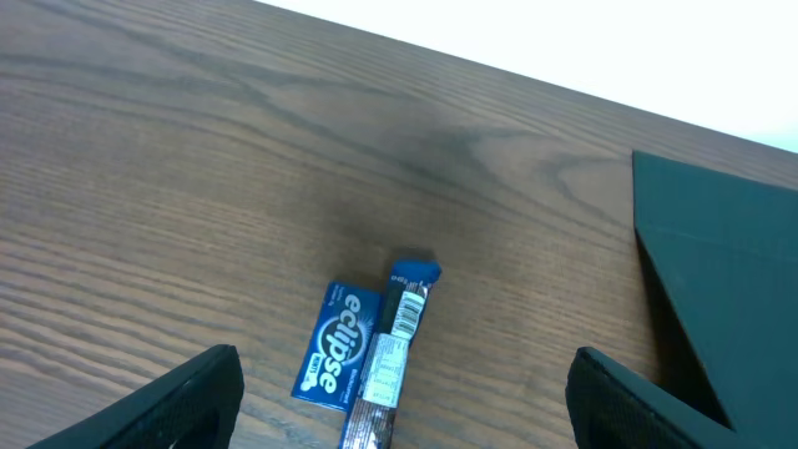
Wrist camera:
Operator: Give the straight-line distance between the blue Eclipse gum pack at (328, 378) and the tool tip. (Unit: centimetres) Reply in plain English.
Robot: Around 17.2 centimetres to the blue Eclipse gum pack.
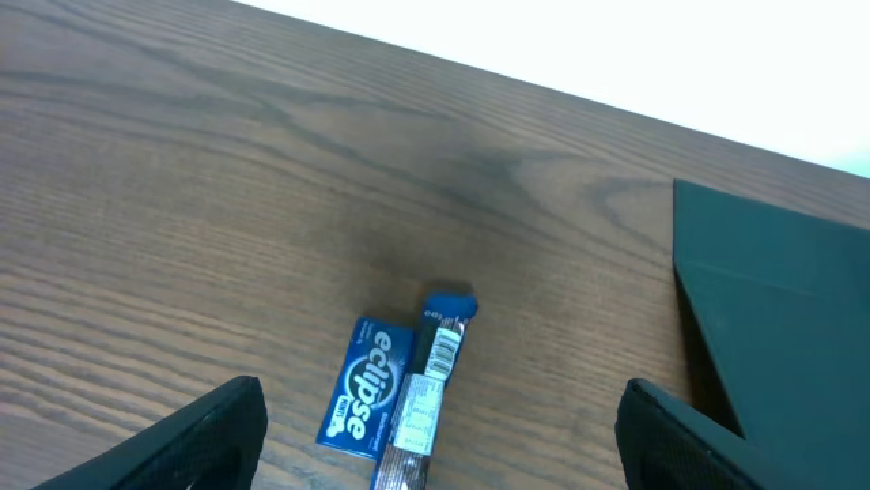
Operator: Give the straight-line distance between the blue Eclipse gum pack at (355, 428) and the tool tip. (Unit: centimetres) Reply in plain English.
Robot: Around 17.5 centimetres to the blue Eclipse gum pack.
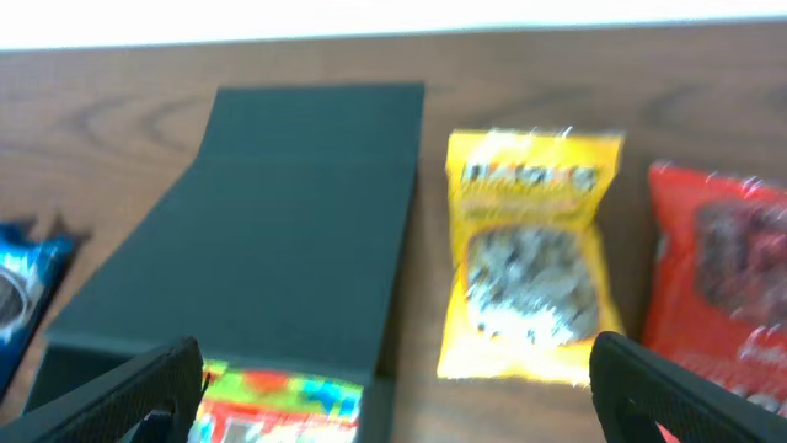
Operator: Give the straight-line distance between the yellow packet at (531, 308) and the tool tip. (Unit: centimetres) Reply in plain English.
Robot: Around 17.4 centimetres to the yellow packet at (531, 308).
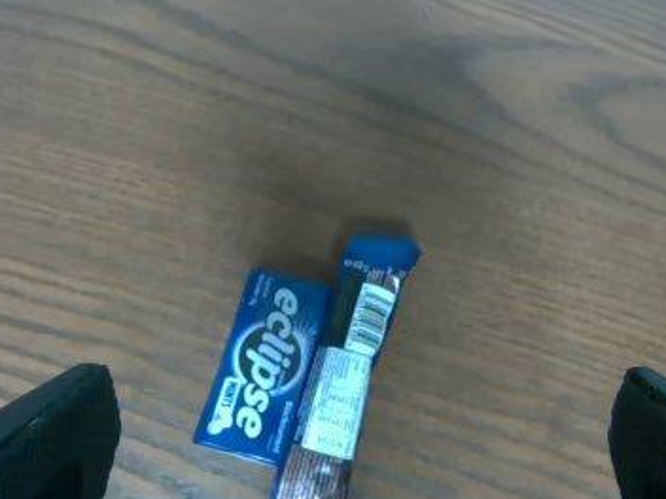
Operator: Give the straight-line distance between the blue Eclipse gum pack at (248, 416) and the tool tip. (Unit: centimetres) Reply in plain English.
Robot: Around 17.2 centimetres to the blue Eclipse gum pack.
